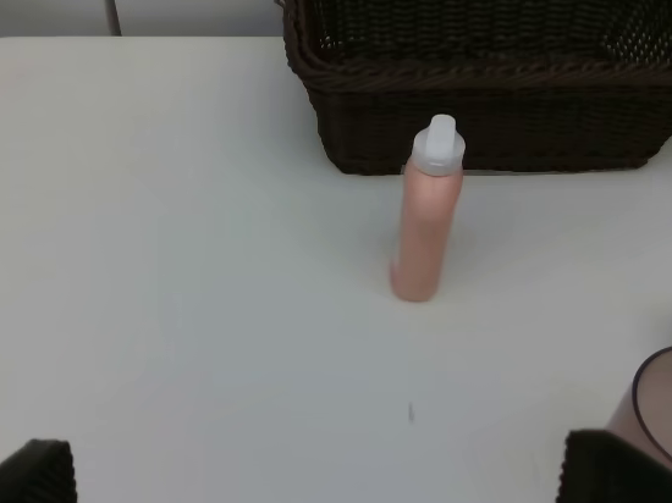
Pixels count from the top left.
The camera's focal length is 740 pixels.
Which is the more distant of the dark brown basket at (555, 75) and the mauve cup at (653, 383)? the dark brown basket
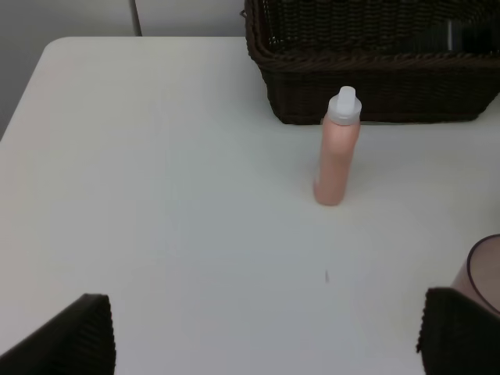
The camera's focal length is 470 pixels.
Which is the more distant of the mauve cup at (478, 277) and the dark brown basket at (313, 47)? the dark brown basket
